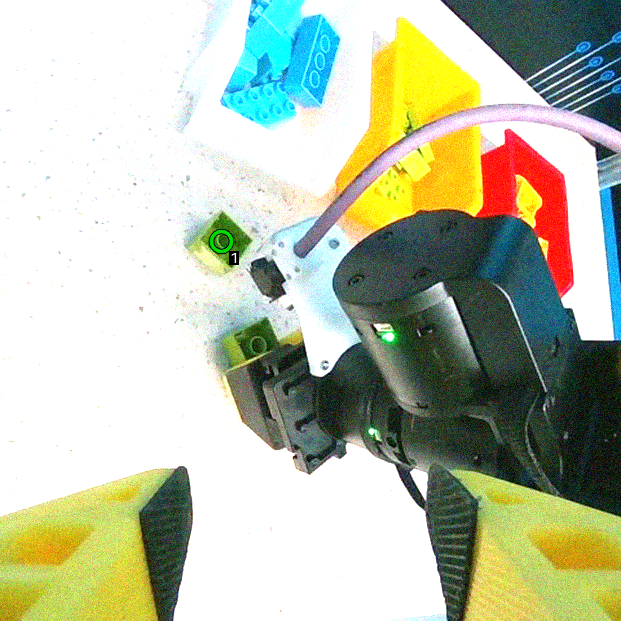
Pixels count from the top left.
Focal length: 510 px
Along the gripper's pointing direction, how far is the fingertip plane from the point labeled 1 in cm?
27.0 cm
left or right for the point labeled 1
left
